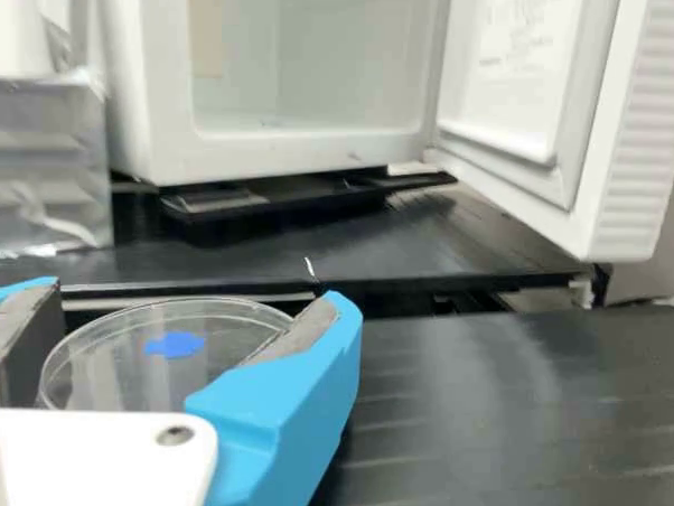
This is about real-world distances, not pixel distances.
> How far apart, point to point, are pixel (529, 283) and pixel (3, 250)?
around 0.345 metres
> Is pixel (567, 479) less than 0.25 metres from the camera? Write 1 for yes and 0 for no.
1
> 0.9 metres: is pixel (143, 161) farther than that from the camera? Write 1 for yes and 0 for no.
0
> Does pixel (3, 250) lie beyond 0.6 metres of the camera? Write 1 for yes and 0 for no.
0
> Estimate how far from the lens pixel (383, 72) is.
around 0.553 metres
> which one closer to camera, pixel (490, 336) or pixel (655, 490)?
pixel (655, 490)
